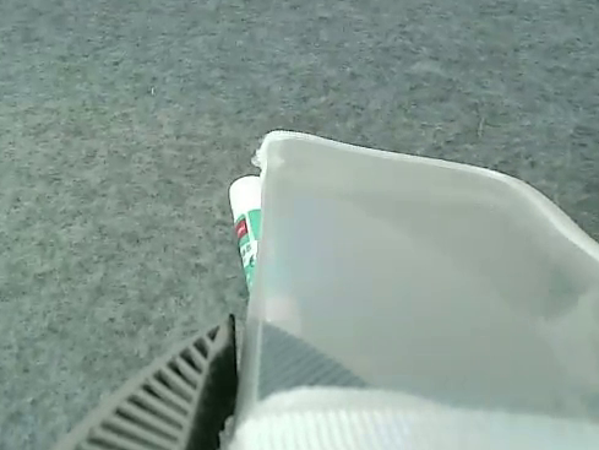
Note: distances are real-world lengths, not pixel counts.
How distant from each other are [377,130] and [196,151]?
11.1 cm

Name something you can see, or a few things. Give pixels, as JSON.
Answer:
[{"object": "pouch", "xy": [441, 274]}]

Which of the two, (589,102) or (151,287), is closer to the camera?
(151,287)

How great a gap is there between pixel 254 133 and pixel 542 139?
0.17 m

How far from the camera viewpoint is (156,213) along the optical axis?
0.29 meters

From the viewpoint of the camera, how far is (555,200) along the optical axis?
299mm

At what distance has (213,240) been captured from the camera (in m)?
0.28

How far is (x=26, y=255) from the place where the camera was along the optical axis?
278 mm

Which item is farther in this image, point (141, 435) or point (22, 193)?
point (22, 193)

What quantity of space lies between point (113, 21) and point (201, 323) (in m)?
0.29

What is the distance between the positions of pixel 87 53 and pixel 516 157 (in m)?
0.30

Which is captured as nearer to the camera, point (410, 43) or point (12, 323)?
point (12, 323)

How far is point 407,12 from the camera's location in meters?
0.43

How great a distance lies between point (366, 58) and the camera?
393 mm

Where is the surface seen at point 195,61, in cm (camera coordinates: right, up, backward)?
(-7.4, 11.5, -39.3)

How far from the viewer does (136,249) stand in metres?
0.28

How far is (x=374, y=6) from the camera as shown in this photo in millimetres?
440

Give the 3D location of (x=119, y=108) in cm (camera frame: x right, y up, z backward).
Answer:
(-11.7, 7.5, -35.9)
